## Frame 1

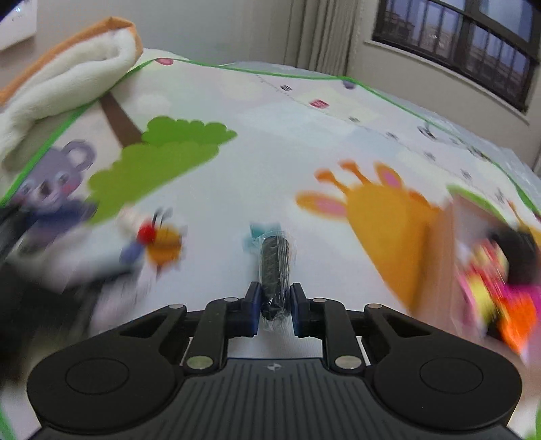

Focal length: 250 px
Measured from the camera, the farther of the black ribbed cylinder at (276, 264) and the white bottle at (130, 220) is the white bottle.
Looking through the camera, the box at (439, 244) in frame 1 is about 0.22m away.
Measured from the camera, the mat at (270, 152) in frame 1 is 0.37m away.
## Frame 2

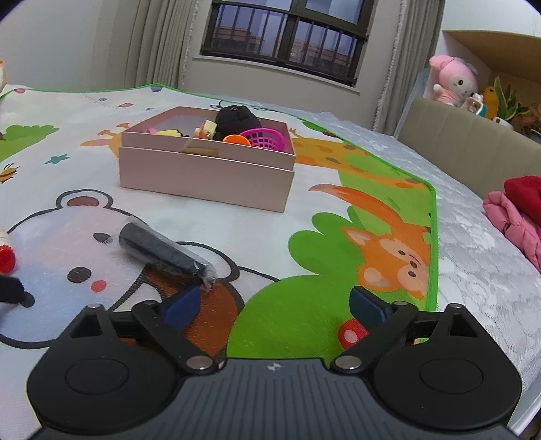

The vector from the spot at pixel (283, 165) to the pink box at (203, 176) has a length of 0.08m.
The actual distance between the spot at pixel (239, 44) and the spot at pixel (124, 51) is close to 0.97m.
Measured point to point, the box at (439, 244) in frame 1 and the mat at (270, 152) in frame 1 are 0.27m apart.
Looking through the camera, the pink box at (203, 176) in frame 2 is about 0.25m away.
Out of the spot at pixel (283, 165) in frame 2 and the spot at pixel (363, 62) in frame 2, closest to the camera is the spot at pixel (283, 165) in frame 2.
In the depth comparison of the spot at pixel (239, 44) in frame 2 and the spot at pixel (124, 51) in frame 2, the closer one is the spot at pixel (124, 51) in frame 2.
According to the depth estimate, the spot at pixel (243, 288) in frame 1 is 0.21m from the camera.
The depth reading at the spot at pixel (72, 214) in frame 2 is 0.19m.
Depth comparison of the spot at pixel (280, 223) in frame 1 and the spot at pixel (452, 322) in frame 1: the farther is the spot at pixel (280, 223) in frame 1.
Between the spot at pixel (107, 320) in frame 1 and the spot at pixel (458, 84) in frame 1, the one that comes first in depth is the spot at pixel (107, 320) in frame 1.
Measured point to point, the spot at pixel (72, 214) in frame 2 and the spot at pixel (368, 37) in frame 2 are 2.43m apart.
